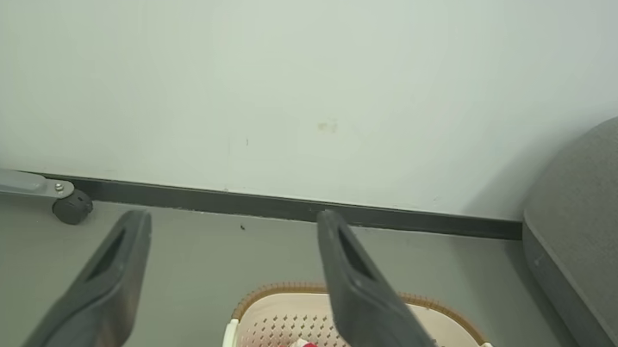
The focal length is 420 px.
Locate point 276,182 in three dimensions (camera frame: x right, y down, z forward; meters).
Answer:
(-0.057, 0.018, 0.742)

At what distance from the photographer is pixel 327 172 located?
742mm

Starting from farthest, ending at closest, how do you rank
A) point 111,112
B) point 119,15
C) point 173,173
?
point 173,173 > point 111,112 > point 119,15

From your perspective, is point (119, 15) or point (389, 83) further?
point (389, 83)

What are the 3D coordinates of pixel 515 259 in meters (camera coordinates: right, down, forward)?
(0.380, 0.163, 0.832)

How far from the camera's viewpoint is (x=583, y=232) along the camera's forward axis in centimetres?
64.6

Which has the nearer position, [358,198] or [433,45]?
[433,45]

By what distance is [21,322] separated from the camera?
0.488 m

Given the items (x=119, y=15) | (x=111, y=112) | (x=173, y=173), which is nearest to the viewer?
(x=119, y=15)

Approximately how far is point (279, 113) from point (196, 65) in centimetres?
14.7

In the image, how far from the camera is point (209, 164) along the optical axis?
27.64 inches

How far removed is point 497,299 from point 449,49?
41.6cm

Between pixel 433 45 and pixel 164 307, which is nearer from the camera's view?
pixel 164 307

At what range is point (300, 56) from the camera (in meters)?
0.622

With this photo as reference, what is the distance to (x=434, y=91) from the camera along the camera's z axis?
68.2 cm

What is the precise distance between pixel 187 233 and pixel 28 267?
0.848ft

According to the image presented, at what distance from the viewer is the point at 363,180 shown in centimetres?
76.0

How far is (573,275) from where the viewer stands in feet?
2.121

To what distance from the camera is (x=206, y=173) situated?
0.714 metres

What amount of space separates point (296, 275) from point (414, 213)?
0.268m

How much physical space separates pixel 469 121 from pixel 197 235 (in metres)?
0.479

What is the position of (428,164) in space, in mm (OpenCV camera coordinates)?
(201, -12, 758)

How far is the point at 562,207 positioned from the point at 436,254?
0.680 feet
